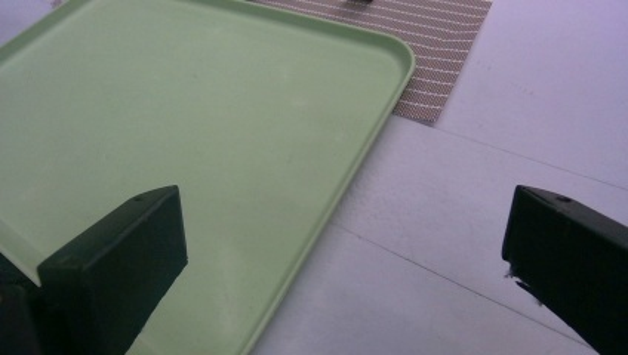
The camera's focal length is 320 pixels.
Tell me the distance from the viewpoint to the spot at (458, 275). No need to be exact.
~17 centimeters.
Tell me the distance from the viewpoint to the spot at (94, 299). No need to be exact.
~6 centimeters.
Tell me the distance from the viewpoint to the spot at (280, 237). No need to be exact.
~19 centimeters.
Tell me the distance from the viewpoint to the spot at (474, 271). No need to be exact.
~17 centimeters.
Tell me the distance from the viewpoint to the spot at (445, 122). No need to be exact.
~22 centimeters.
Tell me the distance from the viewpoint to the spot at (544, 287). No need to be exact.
~8 centimeters.
